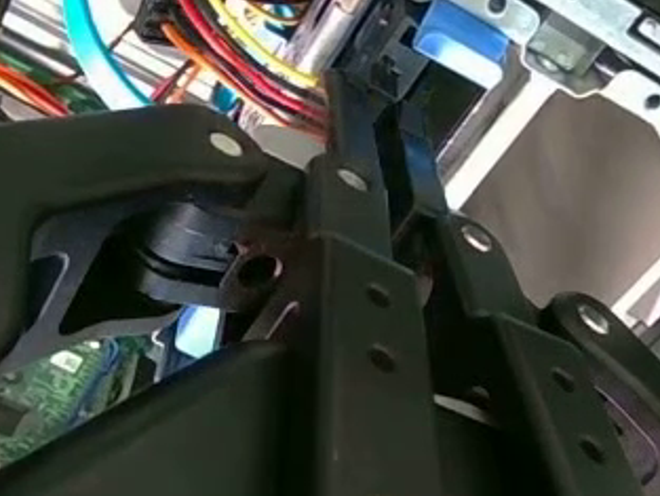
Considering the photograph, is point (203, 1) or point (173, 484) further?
point (203, 1)

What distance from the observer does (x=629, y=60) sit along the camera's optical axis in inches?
6.02

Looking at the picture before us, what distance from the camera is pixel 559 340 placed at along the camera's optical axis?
106mm

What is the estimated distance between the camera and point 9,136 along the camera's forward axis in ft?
0.295

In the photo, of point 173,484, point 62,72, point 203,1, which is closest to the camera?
point 173,484

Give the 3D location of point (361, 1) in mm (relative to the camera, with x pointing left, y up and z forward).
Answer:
(-6, 48, 161)

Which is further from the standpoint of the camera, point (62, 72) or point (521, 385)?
point (62, 72)

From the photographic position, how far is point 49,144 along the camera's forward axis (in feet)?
0.302

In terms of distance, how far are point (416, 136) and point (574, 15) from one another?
0.033 metres

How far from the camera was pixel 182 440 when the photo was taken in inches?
2.94

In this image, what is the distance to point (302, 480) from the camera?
71 millimetres

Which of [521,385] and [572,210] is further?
[572,210]

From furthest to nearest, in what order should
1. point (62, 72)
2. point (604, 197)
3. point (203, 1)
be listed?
point (62, 72), point (604, 197), point (203, 1)

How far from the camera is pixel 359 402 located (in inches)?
3.09

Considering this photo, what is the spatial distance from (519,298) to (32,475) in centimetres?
7.4

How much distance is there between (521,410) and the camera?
92mm

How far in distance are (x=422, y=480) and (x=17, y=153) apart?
5.3 centimetres

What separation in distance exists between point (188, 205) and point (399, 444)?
0.145ft

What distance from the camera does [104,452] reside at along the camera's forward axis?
0.070 meters

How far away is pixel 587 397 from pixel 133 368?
0.278 metres

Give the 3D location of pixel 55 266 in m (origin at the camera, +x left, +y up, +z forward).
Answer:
(0.030, -0.002, 0.092)

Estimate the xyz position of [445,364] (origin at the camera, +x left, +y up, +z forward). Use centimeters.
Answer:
(-1.5, -1.5, 11.1)
